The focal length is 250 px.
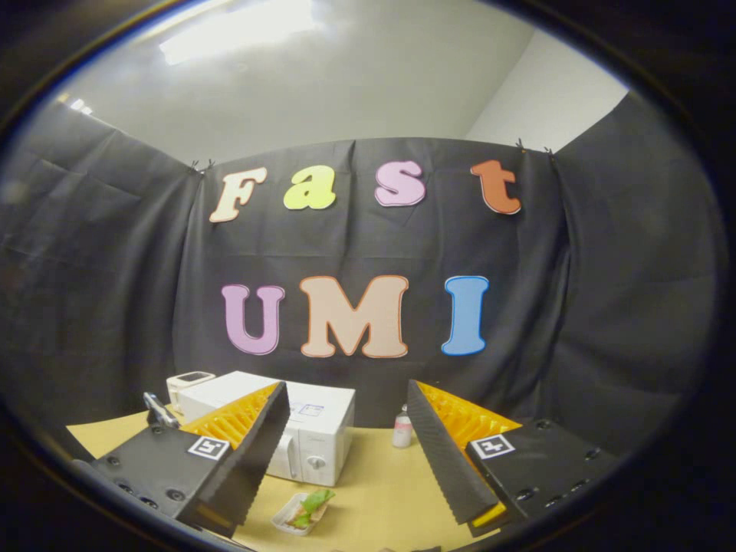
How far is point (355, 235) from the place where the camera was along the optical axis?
2.804ft

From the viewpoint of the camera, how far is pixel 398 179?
879 millimetres

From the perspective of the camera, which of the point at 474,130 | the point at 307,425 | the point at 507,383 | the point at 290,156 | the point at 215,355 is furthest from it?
the point at 474,130

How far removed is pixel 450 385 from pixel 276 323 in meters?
0.663

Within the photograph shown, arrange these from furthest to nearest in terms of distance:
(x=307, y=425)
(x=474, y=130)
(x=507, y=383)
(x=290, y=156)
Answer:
(x=474, y=130) → (x=290, y=156) → (x=507, y=383) → (x=307, y=425)

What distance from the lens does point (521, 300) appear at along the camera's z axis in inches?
29.10

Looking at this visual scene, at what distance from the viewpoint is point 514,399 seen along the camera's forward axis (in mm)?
691

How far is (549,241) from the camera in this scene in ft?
2.455

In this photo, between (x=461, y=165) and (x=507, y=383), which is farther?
(x=461, y=165)

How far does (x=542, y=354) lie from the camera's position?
27.38 inches

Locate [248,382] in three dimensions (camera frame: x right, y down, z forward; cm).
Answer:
(-36.0, 36.7, 62.1)

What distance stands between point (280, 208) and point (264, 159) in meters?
0.369

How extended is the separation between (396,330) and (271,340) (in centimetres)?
45.1

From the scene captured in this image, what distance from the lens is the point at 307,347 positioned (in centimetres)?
79.8

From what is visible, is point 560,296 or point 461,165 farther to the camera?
point 461,165

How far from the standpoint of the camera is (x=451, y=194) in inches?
33.02

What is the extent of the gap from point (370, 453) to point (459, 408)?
71.7cm

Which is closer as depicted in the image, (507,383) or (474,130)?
(507,383)

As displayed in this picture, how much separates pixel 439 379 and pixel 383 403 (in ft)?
0.703

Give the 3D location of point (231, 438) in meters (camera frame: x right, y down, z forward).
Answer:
(-0.057, 0.079, 0.071)

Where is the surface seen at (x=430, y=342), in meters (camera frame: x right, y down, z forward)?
(0.207, 0.244, 0.764)

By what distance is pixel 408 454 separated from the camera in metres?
0.563

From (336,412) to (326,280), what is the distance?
48.5cm
